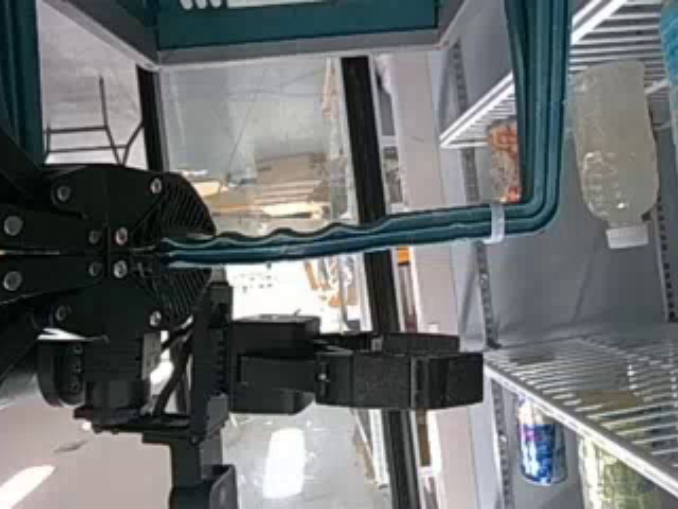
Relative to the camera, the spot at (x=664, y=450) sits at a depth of 11 inches.
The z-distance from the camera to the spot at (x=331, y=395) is 10 inches.
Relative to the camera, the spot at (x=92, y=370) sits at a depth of 12 inches.
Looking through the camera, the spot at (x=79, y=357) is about 12 inches away.
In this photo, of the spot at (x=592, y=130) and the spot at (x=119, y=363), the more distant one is the spot at (x=592, y=130).
